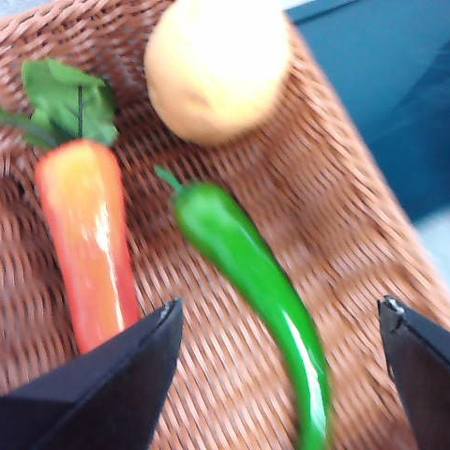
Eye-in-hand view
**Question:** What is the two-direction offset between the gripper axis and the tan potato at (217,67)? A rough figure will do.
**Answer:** left 3 centimetres; up 7 centimetres

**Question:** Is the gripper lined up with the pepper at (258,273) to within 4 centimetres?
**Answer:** yes

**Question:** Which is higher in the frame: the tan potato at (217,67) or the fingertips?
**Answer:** the tan potato at (217,67)

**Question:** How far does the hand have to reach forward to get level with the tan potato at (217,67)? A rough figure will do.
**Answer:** 9 centimetres

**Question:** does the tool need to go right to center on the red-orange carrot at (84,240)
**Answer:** no

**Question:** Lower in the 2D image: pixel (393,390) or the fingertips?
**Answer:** pixel (393,390)

